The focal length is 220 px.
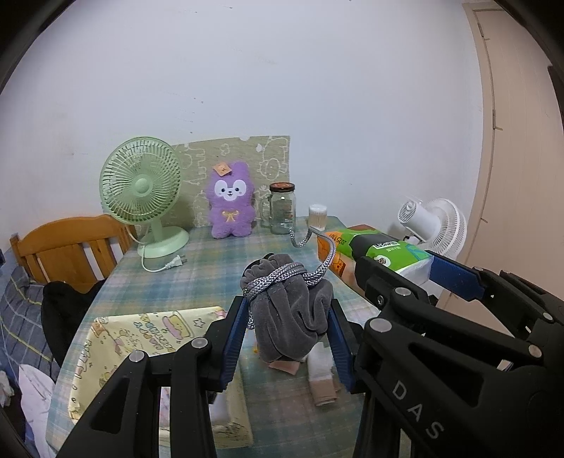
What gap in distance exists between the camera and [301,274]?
4.84 inches

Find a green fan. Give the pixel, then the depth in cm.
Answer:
(145, 197), 41.7 cm

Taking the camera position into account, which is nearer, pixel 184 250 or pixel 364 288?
pixel 364 288

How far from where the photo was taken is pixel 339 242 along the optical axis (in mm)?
147

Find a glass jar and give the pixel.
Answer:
(282, 208)

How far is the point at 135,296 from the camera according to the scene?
1.272 feet

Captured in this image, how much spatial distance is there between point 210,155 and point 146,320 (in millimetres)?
529

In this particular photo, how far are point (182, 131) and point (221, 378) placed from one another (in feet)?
2.230

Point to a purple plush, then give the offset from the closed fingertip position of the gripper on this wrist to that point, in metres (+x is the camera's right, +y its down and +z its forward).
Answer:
(231,205), offset (-0.148, -0.149, 0.454)

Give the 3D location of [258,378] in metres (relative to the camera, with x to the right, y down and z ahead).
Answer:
(-0.035, 0.181, 0.257)

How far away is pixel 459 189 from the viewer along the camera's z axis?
2.785ft

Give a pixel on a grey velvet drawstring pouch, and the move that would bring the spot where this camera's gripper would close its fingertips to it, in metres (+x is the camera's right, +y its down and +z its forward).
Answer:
(291, 310), offset (0.004, -0.003, -0.026)

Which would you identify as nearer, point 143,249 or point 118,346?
point 118,346

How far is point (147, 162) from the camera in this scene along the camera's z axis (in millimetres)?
397

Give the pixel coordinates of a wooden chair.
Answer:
(67, 247)

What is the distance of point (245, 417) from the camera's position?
16.1 centimetres

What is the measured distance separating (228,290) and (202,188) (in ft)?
1.244

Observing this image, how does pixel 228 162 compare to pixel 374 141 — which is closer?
pixel 228 162

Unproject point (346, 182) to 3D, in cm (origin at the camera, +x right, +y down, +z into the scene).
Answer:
(22.1, -22.7, 72.7)

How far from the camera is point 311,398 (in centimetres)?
22.9

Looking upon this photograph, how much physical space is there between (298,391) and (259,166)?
60.7 cm

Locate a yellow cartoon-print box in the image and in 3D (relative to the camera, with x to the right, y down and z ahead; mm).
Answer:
[140,338], at (-196, 125, 228)

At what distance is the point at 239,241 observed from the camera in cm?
60.3
